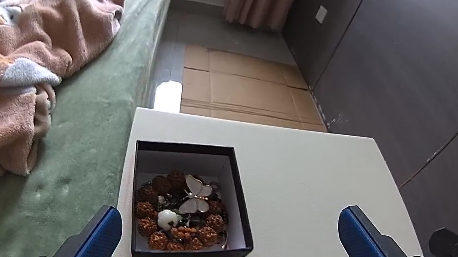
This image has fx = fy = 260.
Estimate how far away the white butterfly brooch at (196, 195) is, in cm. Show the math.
Real size ≈ 3.4 cm
Opposite edges: (193, 213), (199, 181)
Apparent size = √((199 - 193)² + (213 - 181)²) = 33 px
Depth = focal length · real size / apparent size = 260 · 3.4 / 33 = 26.8 cm
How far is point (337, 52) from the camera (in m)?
1.15
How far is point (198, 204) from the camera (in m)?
0.25
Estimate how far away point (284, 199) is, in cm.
32.4
